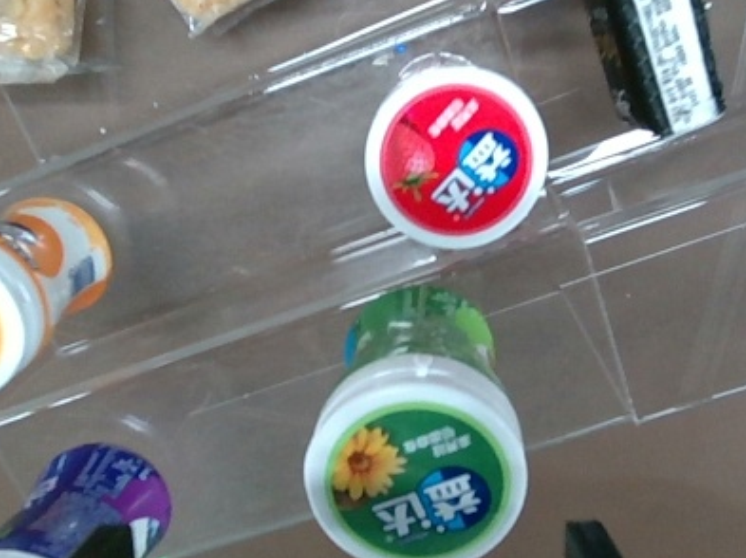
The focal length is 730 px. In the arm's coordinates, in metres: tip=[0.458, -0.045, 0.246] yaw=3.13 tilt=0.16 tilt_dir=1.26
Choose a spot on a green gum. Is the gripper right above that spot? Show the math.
Green gum: at (418, 462)
Spot straight below the gripper: (368, 469)
Error right in the picture ~ 0.012 m
Error up in the picture ~ 0.002 m
Picture right, in the arm's axes = (cos(yaw), sin(yaw)) = (cos(3.13), sin(3.13)) = (-1.000, 0.012)
Picture up, in the arm's axes = (-sin(yaw), cos(yaw)) = (-0.012, -1.000)
Move = error right * picture right + error up * picture up = 0.012 * (-1.000, 0.012) + 0.002 * (-0.012, -1.000) = (-0.012, -0.002) m
Goal = tip + move = (0.458, -0.045) + (-0.012, -0.002) = (0.446, -0.047) m
Length of the move = sqrt((-0.012)**2 + (-0.002)**2) = 0.012 m
Lined up (within 0.02 m)? 0.012 < 0.02, so yes
